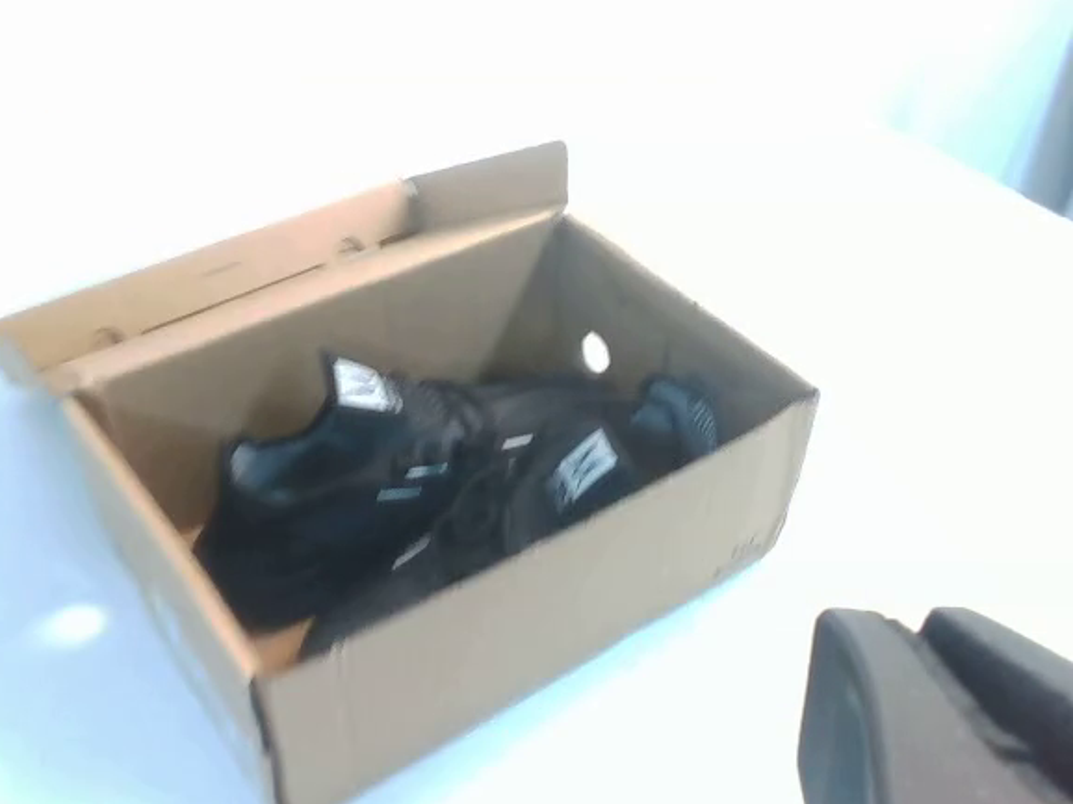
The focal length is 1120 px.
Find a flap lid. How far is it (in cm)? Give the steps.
Pixel: (39, 338)
Edges: (1, 367), (565, 164)
Apparent size = √((565 − 1)² + (367 − 164)²) = 599 px
True size ≈ 36.5 cm
Distance from the camera = focal length × true size ÷ apparent size = 1120 × 36.5 ÷ 599 = 68.2 cm
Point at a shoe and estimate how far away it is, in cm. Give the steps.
Pixel: (316, 505)
Edges: (323, 362), (436, 519)
Apparent size = √((436 − 323)² + (519 − 362)²) = 193 px
True size ≈ 10.2 cm
Distance from the camera = focal length × true size ÷ apparent size = 1120 × 10.2 ÷ 193 = 59.2 cm
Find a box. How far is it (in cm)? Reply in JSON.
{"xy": [461, 272], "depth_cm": 64.8}
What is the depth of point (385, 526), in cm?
58.6
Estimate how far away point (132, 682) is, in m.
0.59
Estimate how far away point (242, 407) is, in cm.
61.0
